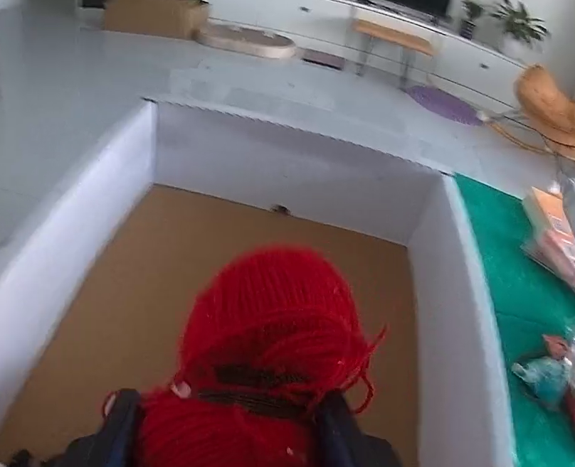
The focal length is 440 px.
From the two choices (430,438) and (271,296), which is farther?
(430,438)

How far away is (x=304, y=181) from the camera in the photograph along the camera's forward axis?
46.0 centimetres

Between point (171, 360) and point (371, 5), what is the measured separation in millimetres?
2890

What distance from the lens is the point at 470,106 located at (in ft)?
8.597

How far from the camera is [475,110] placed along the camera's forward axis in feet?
8.441

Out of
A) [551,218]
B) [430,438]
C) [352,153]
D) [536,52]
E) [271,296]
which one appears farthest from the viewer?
[536,52]

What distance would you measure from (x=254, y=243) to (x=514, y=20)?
293.6 centimetres

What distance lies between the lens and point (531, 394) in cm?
37.2

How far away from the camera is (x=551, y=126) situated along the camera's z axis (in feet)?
6.081

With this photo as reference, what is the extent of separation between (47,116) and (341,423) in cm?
208.6

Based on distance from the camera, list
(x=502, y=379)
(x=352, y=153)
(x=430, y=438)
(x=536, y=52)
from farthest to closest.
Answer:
(x=536, y=52) → (x=352, y=153) → (x=430, y=438) → (x=502, y=379)

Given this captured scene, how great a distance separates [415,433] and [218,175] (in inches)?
12.71

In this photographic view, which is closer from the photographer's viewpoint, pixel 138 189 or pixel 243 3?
pixel 138 189

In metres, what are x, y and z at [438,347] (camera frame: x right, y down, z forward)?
(0.126, 0.090, 0.339)

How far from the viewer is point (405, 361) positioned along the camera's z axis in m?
0.371

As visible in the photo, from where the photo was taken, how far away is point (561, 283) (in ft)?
1.732

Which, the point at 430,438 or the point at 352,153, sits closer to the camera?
the point at 430,438

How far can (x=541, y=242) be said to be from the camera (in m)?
0.523

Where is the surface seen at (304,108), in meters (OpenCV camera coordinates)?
(0.093, -0.622, 2.126)

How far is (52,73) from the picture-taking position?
82.82 inches

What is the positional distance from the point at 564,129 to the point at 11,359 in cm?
228.1

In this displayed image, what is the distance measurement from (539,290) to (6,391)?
1.934ft

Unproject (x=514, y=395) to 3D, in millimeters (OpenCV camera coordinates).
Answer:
(230, 150, 372)
